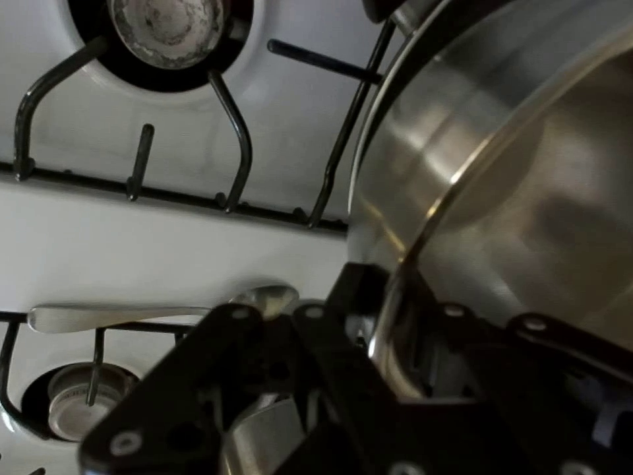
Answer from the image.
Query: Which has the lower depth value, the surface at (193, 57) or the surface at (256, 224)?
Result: the surface at (193, 57)
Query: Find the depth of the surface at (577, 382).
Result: 11.0 centimeters
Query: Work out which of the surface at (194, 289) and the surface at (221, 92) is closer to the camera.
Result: the surface at (221, 92)
